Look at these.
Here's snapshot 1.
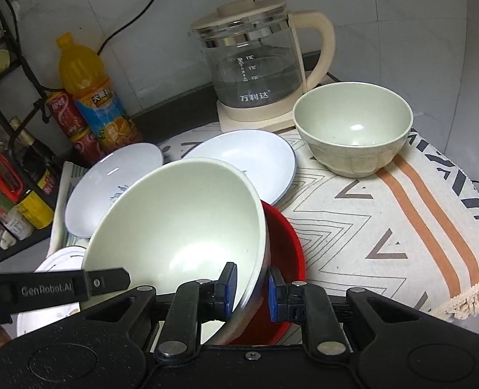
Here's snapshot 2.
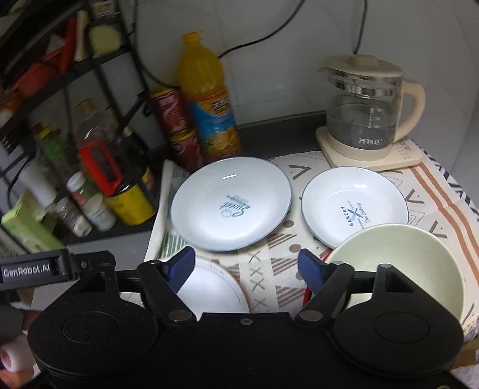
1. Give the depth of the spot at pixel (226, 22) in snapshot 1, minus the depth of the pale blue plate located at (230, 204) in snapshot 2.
-9 centimetres
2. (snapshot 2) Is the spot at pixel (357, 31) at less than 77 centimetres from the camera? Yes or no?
yes
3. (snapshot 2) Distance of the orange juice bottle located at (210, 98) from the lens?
36 centimetres
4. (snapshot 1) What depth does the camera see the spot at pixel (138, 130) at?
53 centimetres
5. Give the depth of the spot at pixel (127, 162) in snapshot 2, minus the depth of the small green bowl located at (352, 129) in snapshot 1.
-8 centimetres
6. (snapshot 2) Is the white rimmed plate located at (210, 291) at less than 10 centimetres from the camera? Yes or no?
no
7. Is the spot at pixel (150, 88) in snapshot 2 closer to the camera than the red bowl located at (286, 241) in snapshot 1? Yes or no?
no
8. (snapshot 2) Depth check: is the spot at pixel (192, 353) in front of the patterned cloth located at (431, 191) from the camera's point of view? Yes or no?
yes
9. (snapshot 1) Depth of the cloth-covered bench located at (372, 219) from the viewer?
28 centimetres
